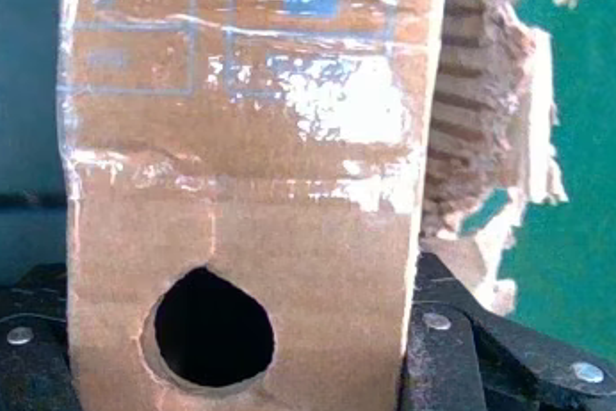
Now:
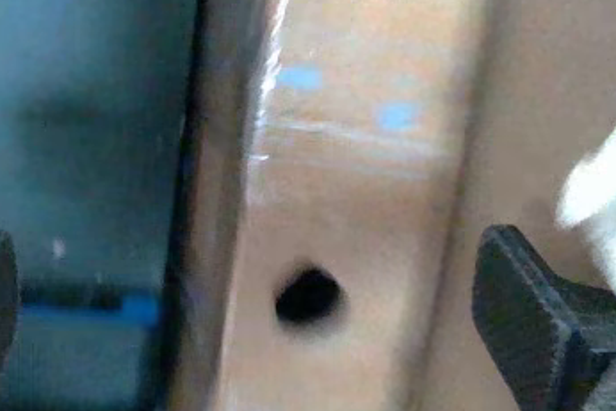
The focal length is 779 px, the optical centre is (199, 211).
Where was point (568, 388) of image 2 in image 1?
on the gripper
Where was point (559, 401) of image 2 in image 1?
on the gripper
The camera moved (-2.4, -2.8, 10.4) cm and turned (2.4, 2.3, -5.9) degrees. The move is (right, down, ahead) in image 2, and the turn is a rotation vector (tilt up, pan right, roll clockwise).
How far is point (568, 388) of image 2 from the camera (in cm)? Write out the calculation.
Match in image 1: it moves with the camera, so can't triangulate
Depth ≈ 11.6 cm
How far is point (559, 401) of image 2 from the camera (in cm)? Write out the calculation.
Match in image 1: it moves with the camera, so can't triangulate
Depth ≈ 11.8 cm
